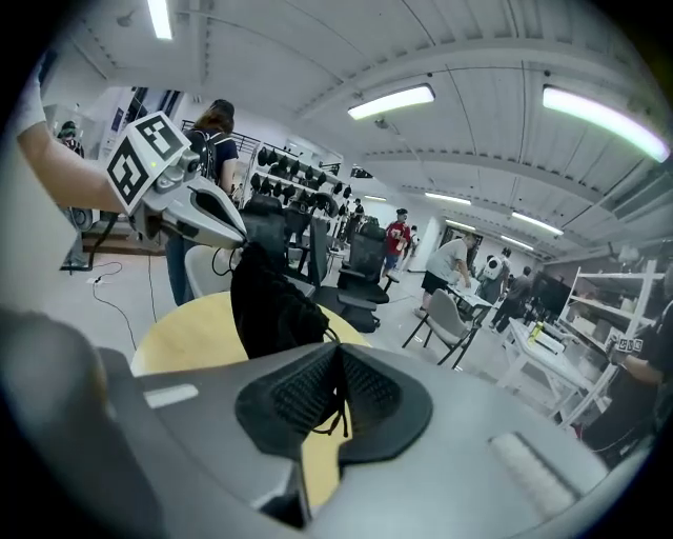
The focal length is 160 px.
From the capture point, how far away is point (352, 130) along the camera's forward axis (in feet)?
8.512

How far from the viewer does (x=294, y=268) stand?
1662 mm

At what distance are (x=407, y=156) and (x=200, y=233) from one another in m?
3.775

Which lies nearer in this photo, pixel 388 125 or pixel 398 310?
pixel 388 125

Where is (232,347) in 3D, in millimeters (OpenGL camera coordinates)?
(-252, -196, -304)

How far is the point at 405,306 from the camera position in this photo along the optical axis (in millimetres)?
2661

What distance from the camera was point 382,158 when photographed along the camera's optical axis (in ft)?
10.601

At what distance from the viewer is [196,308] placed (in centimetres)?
35.2

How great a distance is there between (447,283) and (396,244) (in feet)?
4.007

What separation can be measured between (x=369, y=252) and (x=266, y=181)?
191.9cm

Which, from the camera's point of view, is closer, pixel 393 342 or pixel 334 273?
pixel 393 342

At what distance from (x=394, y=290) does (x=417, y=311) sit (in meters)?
0.943

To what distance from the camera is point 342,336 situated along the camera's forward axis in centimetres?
46.8

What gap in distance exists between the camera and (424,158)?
2.507 metres

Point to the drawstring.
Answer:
[345, 425]

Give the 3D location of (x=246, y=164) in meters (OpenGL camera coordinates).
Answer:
(-4.487, 4.773, -6.190)

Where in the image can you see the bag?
(268, 300)

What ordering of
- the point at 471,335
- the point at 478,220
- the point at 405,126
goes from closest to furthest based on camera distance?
1. the point at 471,335
2. the point at 405,126
3. the point at 478,220

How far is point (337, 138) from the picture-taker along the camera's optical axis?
3048 millimetres
